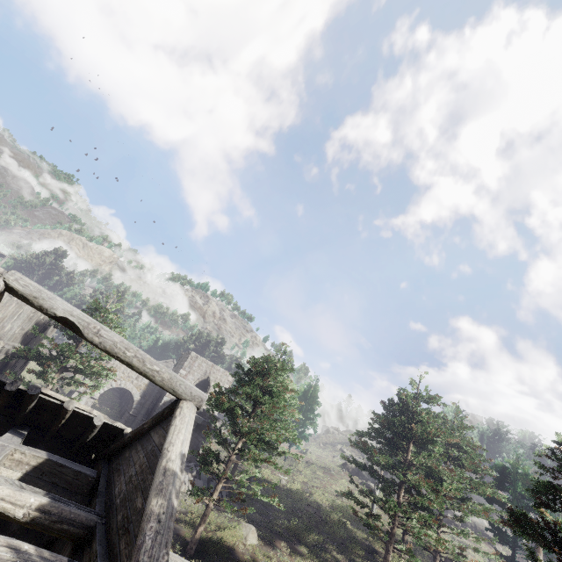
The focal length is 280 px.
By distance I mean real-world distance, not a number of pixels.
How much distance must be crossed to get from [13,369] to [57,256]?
5544 cm

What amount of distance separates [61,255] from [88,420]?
71.1 m

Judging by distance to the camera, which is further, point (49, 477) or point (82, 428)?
point (82, 428)

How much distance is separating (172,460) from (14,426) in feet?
20.7

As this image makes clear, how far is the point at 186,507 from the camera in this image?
15914mm

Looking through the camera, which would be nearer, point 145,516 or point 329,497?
point 145,516

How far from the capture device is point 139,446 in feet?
23.3

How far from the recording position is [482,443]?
6425 centimetres

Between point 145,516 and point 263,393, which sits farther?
point 263,393

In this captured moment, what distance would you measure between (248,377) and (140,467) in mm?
9943

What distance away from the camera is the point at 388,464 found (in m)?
16.2

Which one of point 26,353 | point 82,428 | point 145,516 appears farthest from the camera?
point 26,353

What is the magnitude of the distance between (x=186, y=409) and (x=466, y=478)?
71.8ft

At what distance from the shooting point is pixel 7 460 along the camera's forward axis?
640 centimetres

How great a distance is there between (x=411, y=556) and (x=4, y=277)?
70.3 feet

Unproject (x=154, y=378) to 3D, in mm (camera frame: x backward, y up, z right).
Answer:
(-6547, -2261, -2936)

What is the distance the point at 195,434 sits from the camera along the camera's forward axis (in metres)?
28.2

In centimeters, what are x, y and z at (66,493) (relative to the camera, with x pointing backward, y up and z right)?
(-676, -512, -516)

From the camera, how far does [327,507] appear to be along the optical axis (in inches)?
976

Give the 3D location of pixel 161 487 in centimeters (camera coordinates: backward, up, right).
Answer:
(-450, -331, -192)

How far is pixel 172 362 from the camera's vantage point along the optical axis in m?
52.8

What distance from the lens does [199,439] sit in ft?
87.5

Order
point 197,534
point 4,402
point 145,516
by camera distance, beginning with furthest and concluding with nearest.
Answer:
point 197,534, point 4,402, point 145,516
